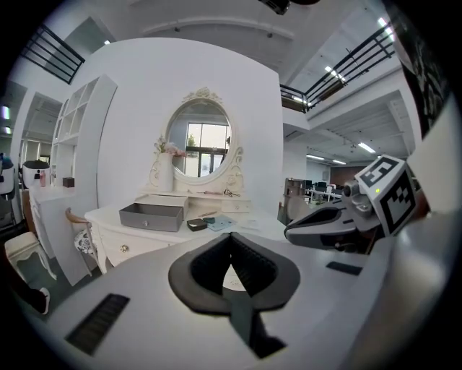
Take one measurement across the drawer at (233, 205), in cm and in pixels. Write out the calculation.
Actual size ≈ 16.9 cm
Endpoints: (221, 205), (250, 205)
Size in pixels = 250 - 221 = 29 px
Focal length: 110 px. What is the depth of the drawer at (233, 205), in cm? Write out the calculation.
Distance from the camera = focal length × actual size / size in pixels = 110 × 16.9 / 29 = 64.1 cm
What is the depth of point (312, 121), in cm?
219.9
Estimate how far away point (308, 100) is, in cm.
241.2
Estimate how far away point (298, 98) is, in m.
2.451
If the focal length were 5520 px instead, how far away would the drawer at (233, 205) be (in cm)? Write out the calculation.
Distance from the camera = focal length × actual size / size in pixels = 5520 × 16.9 / 29 = 3216.8 cm
